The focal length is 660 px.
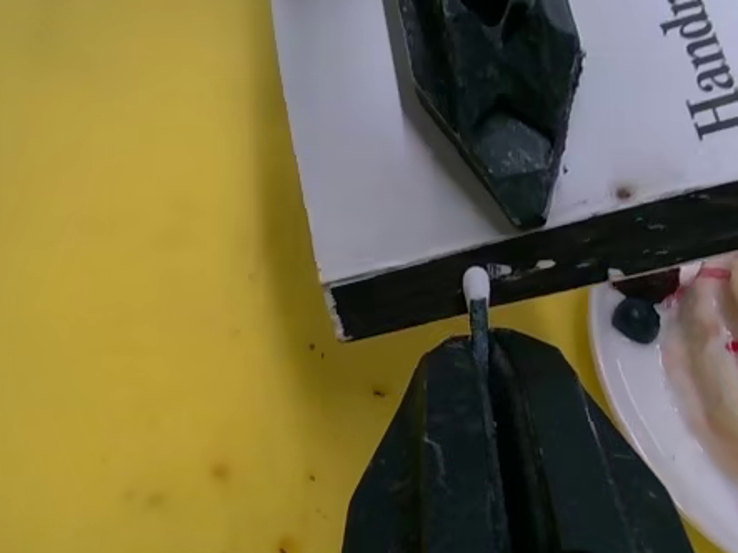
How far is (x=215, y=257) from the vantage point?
16.8 centimetres

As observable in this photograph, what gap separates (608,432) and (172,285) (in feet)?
0.381

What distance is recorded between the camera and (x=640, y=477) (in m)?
0.066

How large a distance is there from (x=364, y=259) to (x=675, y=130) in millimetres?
56

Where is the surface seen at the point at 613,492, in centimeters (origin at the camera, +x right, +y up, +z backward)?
(2.4, -2.1, -6.2)

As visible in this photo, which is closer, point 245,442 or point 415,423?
point 415,423

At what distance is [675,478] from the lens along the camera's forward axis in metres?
0.166

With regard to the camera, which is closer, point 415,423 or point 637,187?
point 415,423

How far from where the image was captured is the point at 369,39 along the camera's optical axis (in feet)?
0.402

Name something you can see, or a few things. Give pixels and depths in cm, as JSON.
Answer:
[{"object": "black strip", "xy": [597, 255], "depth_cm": 10.7}, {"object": "match", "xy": [475, 308], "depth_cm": 10.6}]

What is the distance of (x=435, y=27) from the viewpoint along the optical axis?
0.110m

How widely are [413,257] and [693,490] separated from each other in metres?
0.113

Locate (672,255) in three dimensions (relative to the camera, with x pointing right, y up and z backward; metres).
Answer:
(0.051, 0.004, -0.106)

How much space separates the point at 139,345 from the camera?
0.488 ft

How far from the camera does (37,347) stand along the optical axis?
0.142 m

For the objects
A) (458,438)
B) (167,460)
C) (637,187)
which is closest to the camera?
(458,438)

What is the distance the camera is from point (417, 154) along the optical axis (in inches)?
4.46

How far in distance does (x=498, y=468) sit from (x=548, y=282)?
5.0 cm
